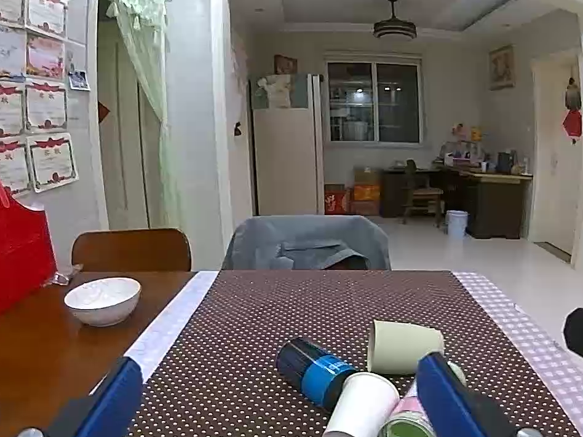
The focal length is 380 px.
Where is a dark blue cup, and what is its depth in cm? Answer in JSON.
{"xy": [315, 369], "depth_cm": 45.4}
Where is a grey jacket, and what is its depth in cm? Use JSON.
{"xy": [305, 243], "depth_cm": 118.6}
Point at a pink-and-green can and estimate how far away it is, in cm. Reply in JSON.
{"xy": [411, 430], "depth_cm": 35.5}
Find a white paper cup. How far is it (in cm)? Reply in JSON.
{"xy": [361, 415], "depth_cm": 37.3}
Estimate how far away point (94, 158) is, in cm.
153.5
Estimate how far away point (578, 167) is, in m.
2.80
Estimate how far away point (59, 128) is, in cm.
125.1
